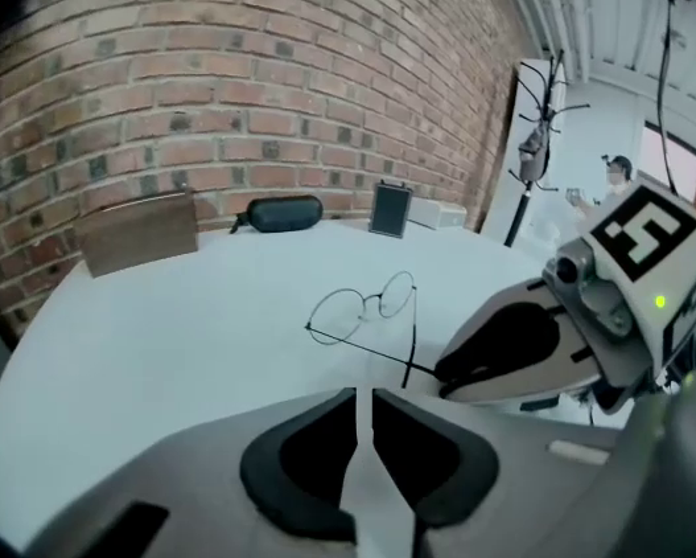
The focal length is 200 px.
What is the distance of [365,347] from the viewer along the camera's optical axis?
0.579ft

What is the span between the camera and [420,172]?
70.1cm

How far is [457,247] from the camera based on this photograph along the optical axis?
0.49 metres

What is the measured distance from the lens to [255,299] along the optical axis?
21.8 centimetres

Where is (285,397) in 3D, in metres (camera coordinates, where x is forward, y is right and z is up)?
(0.127, -0.046, -0.084)

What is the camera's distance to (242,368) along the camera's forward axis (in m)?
0.14

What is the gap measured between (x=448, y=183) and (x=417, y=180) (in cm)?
24.7

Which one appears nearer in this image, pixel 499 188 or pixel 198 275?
pixel 198 275

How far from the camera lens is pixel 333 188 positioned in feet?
1.76

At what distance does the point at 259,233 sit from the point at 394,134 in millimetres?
513

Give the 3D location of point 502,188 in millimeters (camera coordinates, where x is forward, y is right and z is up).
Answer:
(999, 958, 591)

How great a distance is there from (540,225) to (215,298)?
2105 millimetres

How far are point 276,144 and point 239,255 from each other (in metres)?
0.28

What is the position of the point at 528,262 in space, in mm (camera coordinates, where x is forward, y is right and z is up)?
(529, 613, 66)

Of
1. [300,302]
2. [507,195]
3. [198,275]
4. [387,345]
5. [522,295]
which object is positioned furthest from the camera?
[507,195]

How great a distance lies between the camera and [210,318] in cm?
18.3

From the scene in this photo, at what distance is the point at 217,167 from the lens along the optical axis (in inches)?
13.88

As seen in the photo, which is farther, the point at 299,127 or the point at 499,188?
the point at 499,188

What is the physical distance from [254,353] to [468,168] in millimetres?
1207

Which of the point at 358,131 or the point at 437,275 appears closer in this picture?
the point at 437,275

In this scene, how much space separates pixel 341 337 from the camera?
18.3 centimetres

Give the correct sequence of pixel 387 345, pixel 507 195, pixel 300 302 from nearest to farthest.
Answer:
pixel 387 345 → pixel 300 302 → pixel 507 195

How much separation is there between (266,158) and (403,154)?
17.87 inches
